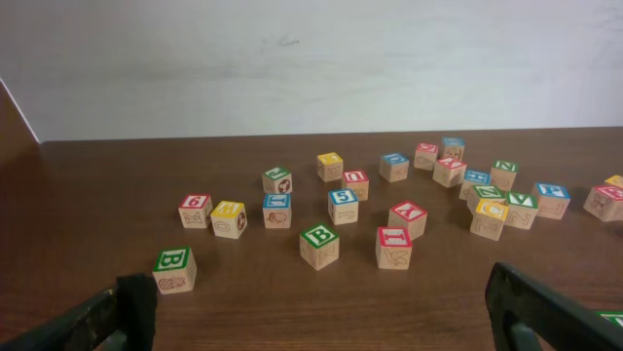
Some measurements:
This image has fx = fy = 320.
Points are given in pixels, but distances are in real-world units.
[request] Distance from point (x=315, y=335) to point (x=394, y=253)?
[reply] 0.108 meters
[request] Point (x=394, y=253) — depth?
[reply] 0.309 meters
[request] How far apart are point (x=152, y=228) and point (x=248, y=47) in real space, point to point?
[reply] 0.336 meters
